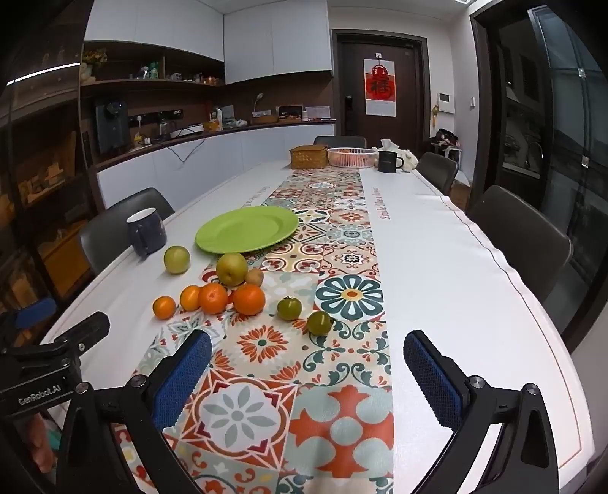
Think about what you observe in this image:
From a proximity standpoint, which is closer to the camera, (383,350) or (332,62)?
(383,350)

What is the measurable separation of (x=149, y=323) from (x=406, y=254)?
1.420 feet

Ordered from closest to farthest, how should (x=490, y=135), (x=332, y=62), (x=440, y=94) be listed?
(x=490, y=135) → (x=332, y=62) → (x=440, y=94)

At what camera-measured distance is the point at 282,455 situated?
0.473ft

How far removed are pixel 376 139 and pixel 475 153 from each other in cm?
109.7

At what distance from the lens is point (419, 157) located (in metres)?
2.135

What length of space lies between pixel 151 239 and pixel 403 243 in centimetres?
52.5

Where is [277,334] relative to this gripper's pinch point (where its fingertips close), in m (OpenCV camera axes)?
(-0.036, 0.047, 0.132)

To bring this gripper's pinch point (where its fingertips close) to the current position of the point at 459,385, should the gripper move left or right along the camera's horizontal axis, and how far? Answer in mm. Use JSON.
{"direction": "right", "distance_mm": 52}

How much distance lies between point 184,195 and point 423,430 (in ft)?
5.191

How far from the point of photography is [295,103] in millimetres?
1959

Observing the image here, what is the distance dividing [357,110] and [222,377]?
8.509 feet

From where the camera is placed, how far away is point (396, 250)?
15.92 inches

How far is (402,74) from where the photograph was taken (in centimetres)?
172.5

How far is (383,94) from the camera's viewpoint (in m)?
1.900

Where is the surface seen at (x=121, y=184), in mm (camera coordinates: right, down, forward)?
(-899, -371, 819)

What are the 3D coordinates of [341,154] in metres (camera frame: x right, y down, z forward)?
(0.159, -0.502, 1.013)

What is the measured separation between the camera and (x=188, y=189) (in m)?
1.351

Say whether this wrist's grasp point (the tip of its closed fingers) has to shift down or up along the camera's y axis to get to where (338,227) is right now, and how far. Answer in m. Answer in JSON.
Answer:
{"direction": "up", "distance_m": 0.110}

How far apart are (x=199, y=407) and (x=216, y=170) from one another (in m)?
1.797

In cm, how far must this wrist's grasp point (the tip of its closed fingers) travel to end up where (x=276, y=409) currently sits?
11.6

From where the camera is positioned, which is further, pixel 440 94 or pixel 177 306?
pixel 440 94

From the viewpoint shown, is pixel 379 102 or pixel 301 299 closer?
pixel 301 299

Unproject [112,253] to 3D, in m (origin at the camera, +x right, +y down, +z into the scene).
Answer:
(-0.512, -0.022, 0.458)

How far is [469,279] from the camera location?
1.051 ft

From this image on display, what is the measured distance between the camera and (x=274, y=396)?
0.194m

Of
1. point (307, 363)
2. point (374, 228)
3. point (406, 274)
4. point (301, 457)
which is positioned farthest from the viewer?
point (374, 228)
